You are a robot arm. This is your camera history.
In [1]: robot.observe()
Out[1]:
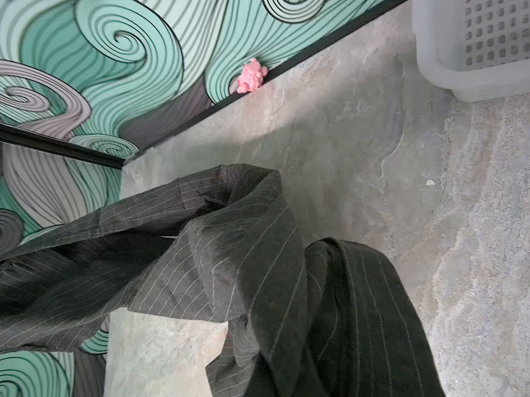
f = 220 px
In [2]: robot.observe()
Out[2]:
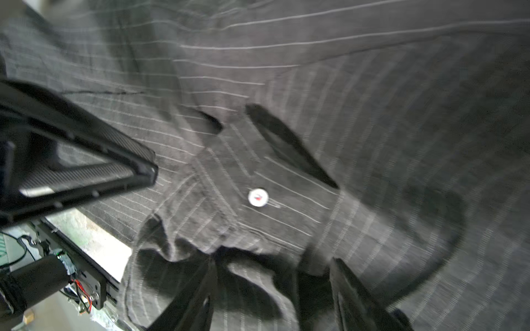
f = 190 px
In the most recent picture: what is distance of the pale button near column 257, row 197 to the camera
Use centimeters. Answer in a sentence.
The distance between the camera and the pale button near column 257, row 197 comes out to 13.1 centimetres.
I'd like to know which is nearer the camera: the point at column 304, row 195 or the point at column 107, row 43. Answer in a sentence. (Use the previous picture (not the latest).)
Checking the point at column 304, row 195 against the point at column 107, row 43, the one with less depth is the point at column 304, row 195.
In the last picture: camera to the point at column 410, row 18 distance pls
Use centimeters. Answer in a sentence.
From the lens, the point at column 410, row 18 is about 11.1 centimetres away.
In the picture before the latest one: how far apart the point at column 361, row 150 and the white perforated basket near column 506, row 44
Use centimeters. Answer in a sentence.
The distance separating the point at column 361, row 150 and the white perforated basket near column 506, row 44 is roughly 18.4 centimetres.
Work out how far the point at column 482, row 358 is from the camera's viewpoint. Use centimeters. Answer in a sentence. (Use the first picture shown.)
From where the picture was taken, the point at column 482, row 358 is about 20.9 centimetres away.
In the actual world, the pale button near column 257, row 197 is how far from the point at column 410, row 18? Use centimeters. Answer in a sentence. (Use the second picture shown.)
Measured point to point, the pale button near column 257, row 197 and the point at column 410, row 18 are 14.1 centimetres apart.
